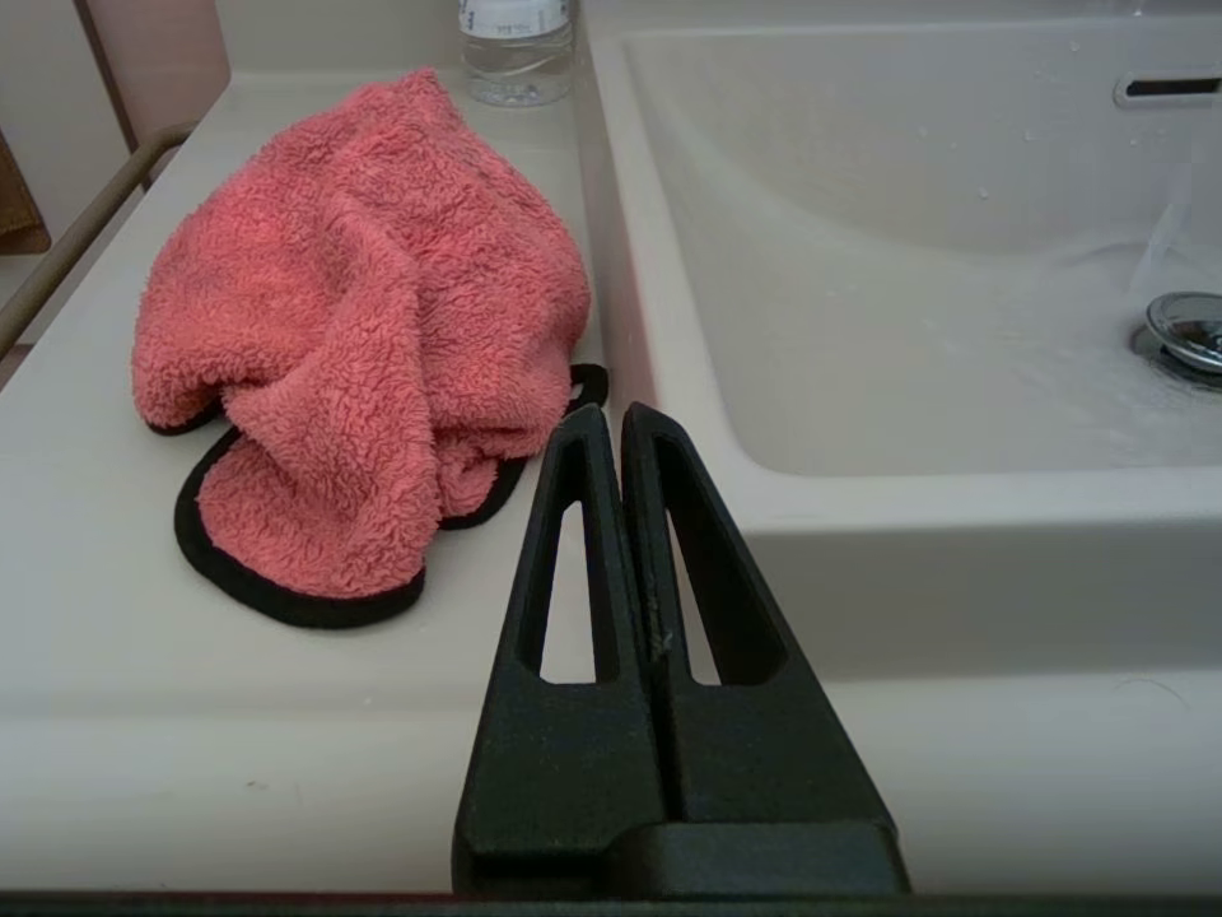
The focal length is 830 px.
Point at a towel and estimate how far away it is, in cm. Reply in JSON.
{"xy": [362, 320], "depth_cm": 21.0}
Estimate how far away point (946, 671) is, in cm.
19.5
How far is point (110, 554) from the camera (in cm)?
23.6
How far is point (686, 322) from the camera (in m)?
0.22
